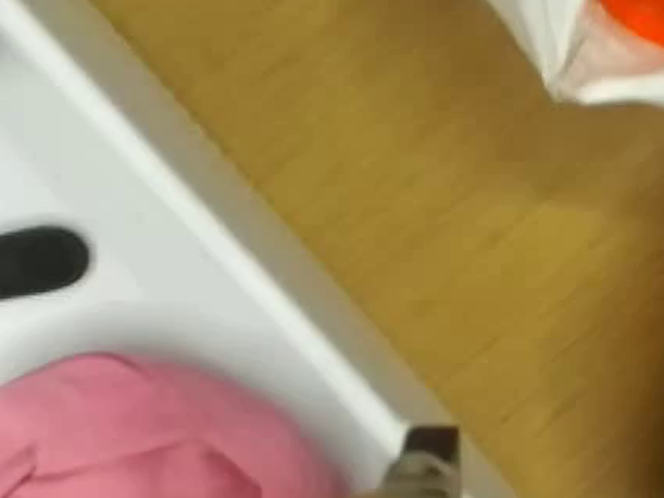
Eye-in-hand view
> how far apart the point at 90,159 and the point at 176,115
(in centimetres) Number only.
4.3
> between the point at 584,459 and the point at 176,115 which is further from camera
point at 584,459
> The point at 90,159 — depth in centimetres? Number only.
34.8
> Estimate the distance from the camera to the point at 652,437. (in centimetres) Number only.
37.1
